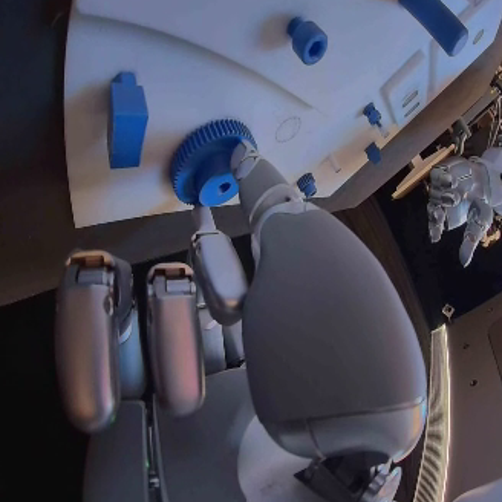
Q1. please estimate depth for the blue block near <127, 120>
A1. 5.5 centimeters

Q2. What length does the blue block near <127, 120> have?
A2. 3.1 centimeters

